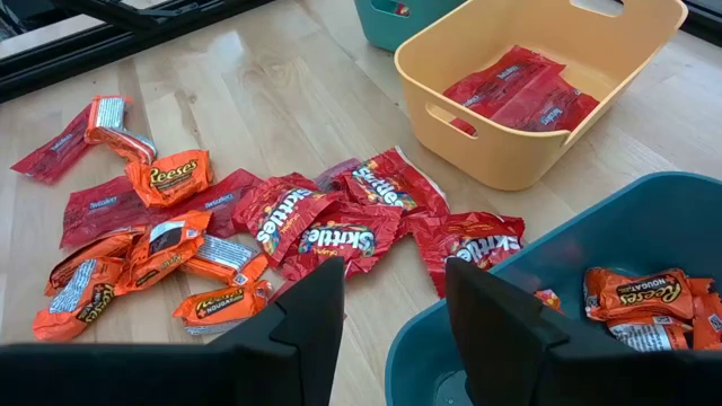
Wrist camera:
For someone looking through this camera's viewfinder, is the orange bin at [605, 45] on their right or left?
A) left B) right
B
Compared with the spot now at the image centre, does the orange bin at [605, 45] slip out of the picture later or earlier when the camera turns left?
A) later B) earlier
B
